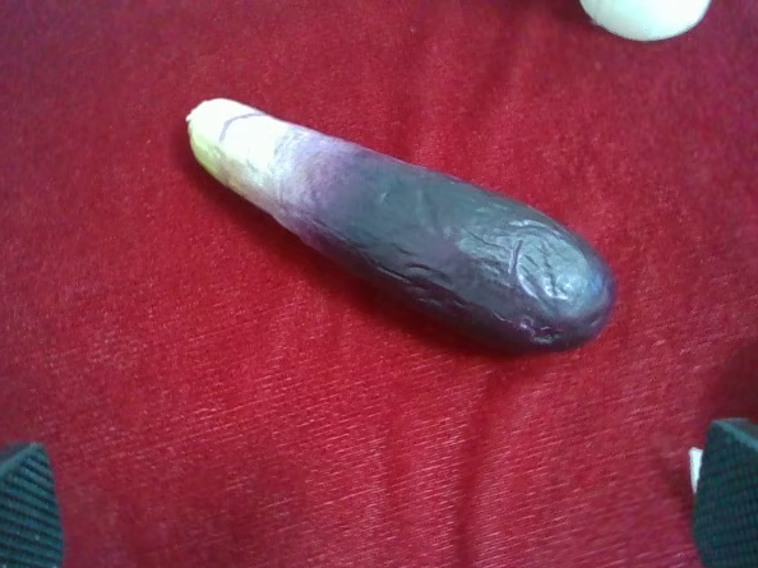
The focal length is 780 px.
Determine if the end effector, advanced 5 centimeters along its pointing direction, would still be short of the eggplant at (484, 262). Answer in JSON.
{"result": true}
Would a move to the left bring the gripper in line with the eggplant at (484, 262)? Answer in JSON.
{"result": false}
